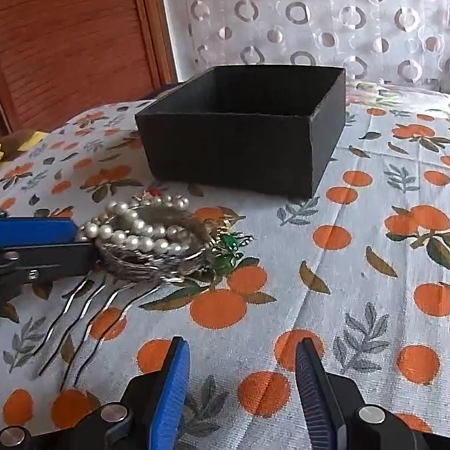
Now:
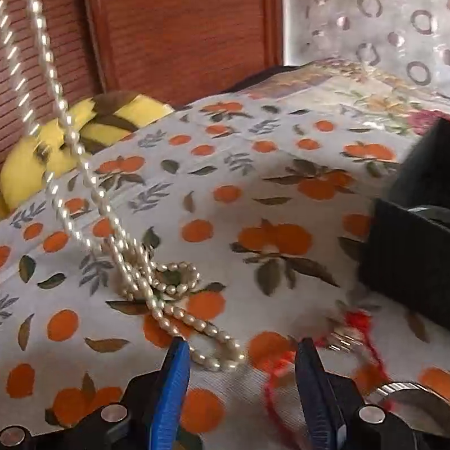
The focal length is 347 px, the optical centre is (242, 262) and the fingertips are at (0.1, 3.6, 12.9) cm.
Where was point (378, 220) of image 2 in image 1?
[146, 126]
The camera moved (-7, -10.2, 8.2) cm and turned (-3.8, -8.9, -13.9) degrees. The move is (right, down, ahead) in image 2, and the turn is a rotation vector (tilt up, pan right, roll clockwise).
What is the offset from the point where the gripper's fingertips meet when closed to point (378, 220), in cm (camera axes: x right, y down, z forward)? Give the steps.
In image 1: (146, 126)
Lens distortion: too large to triangulate
Depth: about 14.5 cm
Right of the camera: about 6.0 cm
Down from the camera: about -1.9 cm
Offset = (right, down, depth) - fingertips = (6.0, -1.9, 14.5) - (0.1, 3.6, 12.9) = (5.9, -5.5, 1.6) cm
Is that point where the fingertips would close? no
